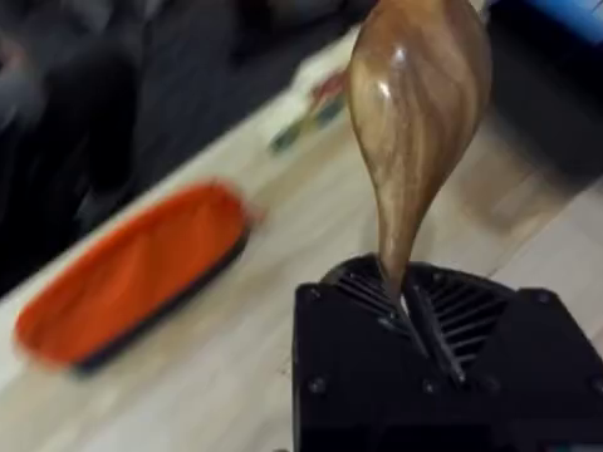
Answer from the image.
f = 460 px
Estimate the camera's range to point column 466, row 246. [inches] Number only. 17.4
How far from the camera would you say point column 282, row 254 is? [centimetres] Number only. 46.9
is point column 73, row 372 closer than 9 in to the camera nope
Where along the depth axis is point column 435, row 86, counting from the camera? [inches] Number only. 7.2
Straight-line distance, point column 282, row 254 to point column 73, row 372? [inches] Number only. 9.4
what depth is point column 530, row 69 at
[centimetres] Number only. 37.0
